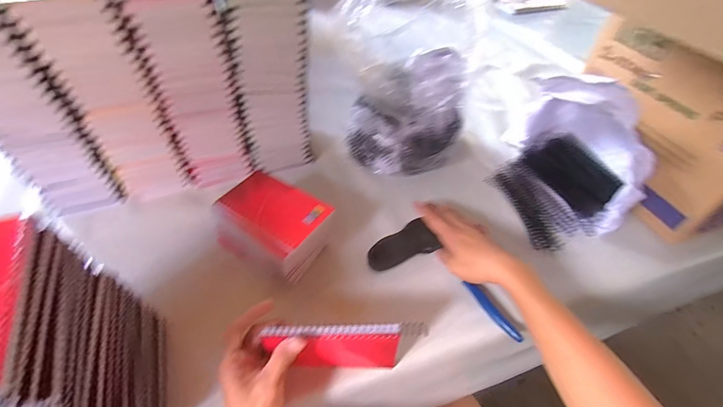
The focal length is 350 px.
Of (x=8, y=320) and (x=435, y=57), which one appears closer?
(x=8, y=320)

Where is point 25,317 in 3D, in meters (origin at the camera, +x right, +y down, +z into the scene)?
(-0.199, 0.067, 0.205)

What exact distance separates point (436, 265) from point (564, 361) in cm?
17.0

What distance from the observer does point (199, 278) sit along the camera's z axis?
0.454m

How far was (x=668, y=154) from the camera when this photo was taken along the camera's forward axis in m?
0.473

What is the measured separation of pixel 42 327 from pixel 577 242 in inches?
22.69

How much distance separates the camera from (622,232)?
54.9 cm

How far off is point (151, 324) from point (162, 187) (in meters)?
0.236

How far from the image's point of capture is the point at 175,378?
1.179ft

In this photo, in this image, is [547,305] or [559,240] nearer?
[547,305]

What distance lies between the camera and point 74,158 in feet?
1.608

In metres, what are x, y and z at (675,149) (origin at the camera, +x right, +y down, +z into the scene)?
(0.418, -0.072, 0.462)

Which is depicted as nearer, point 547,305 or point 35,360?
point 35,360

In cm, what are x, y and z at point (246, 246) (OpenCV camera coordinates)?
(-14.4, 5.4, 43.5)

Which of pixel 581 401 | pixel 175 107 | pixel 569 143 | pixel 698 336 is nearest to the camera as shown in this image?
pixel 581 401

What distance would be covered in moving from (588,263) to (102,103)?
2.177ft

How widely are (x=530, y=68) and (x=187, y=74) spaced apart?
2.508 feet

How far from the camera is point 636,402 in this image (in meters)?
0.301

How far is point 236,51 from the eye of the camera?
42.5 centimetres

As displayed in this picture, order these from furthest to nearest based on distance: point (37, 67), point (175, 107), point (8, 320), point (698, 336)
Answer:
1. point (698, 336)
2. point (175, 107)
3. point (37, 67)
4. point (8, 320)

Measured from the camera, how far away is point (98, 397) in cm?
25.4

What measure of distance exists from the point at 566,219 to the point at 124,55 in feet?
2.023

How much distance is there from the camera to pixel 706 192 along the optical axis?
17.50 inches
